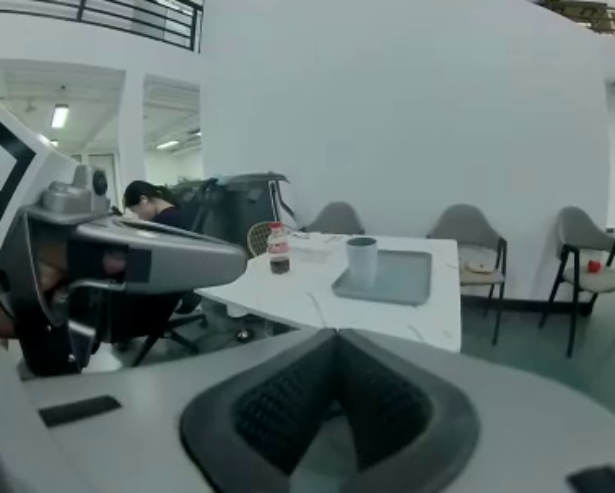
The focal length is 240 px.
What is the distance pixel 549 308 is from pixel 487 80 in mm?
1568

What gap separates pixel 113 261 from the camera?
0.122 m

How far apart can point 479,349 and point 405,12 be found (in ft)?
7.848

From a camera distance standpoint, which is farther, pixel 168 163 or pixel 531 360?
pixel 168 163

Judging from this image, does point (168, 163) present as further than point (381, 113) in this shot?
Yes

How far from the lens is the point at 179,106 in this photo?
360.6 centimetres

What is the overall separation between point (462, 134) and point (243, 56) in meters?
2.378

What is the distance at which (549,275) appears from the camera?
126.6cm

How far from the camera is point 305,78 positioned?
1.877 m

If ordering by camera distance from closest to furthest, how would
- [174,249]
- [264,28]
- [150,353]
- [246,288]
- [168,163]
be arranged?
[174,249]
[246,288]
[150,353]
[264,28]
[168,163]

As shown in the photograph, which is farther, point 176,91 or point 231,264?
point 176,91

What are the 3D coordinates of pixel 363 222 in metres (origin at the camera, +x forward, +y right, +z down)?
(1.939, 0.450, -0.193)

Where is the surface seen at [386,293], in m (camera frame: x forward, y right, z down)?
(0.570, 0.186, 0.115)

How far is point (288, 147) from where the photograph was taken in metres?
2.164

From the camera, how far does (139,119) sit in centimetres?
226.7

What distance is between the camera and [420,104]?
4.731ft

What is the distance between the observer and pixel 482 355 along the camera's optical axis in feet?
3.967

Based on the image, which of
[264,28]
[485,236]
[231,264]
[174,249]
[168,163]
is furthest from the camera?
[168,163]

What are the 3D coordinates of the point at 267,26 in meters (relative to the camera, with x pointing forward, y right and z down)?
(1.933, -0.466, -2.202)

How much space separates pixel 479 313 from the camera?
5.161ft

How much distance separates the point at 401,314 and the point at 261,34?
112.30 inches

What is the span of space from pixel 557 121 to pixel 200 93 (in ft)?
12.051

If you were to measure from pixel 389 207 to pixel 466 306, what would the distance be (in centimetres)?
98.1
